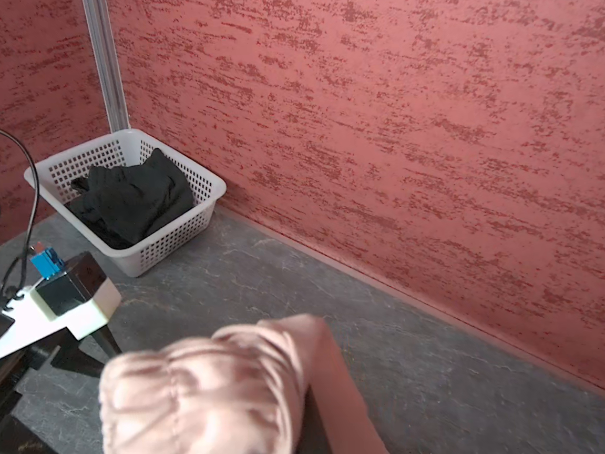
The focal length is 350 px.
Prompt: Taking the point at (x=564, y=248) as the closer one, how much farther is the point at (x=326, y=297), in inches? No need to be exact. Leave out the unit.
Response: 5

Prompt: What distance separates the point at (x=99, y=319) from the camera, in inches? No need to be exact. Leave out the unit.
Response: 10

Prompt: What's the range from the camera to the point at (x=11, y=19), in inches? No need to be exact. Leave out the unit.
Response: 23

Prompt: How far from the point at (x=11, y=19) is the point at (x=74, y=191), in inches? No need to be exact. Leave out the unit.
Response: 13

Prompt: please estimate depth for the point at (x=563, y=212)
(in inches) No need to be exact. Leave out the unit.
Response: 20

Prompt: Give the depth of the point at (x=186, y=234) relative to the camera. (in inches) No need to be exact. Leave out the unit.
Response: 27

